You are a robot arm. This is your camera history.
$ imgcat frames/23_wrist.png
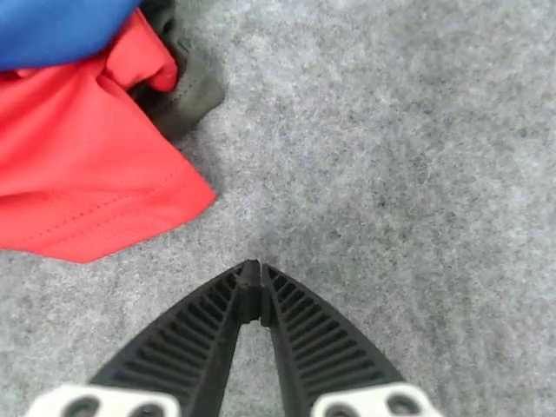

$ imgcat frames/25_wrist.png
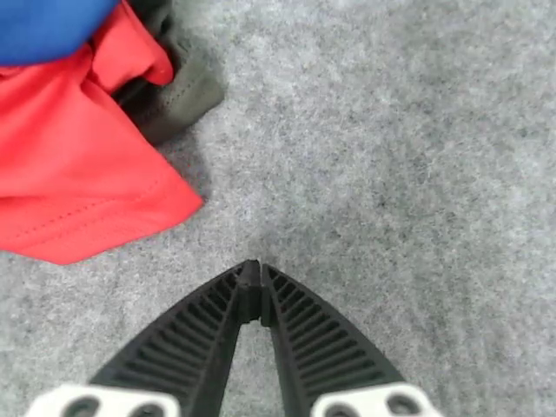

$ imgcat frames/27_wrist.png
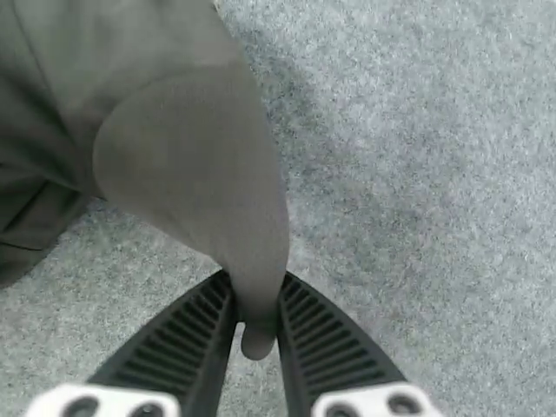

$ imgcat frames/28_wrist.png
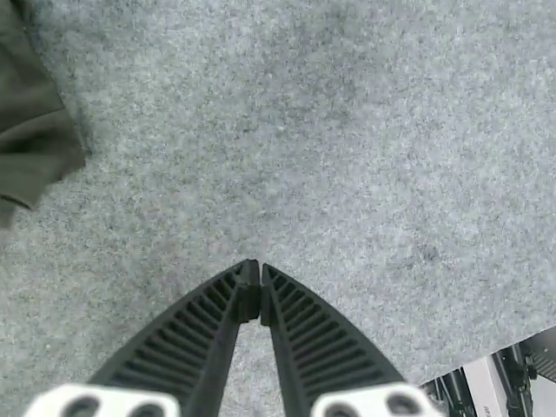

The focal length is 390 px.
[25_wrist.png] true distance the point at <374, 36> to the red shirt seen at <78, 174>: 0.111 meters.
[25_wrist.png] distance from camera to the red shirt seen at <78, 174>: 0.114 meters.
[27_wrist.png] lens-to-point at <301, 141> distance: 0.250 meters.
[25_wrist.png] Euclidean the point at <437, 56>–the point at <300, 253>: 0.087 meters.
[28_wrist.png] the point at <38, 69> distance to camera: 0.239 meters.
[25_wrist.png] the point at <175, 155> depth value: 0.143 meters.
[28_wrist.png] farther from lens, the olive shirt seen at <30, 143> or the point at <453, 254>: The point at <453, 254>.
